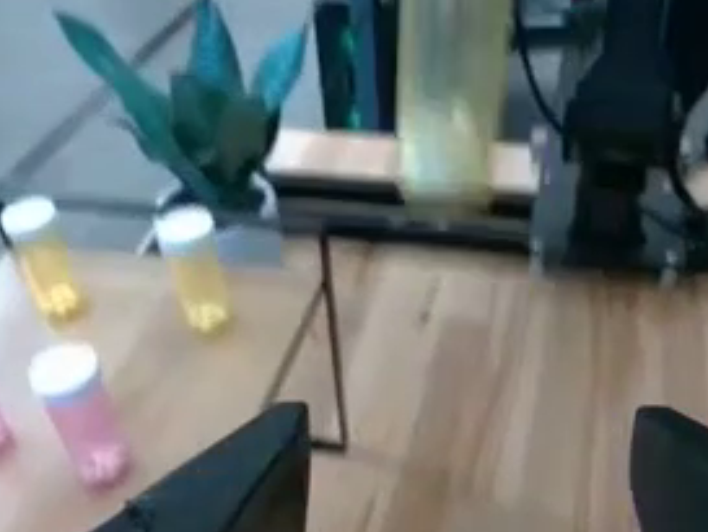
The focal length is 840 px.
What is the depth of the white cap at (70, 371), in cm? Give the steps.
Actual size ≈ 2.7 cm
Edge pixels: (29, 371), (97, 371)
Size in the image = 97 − 29 = 68 px
Depth = focal length × actual size ÷ size in the image = 840 × 2.7 ÷ 68 = 33.4 cm
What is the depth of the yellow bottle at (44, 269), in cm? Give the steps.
Actual size ≈ 6.7 cm
Edge pixels: (23, 201), (60, 320)
Size in the image = √((60 − 23)² + (320 − 201)²) = 125 px
Depth = focal length × actual size ÷ size in the image = 840 × 6.7 ÷ 125 = 45.0 cm
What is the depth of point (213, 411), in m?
0.40
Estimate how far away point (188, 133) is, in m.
0.60
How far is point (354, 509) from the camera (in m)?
0.53
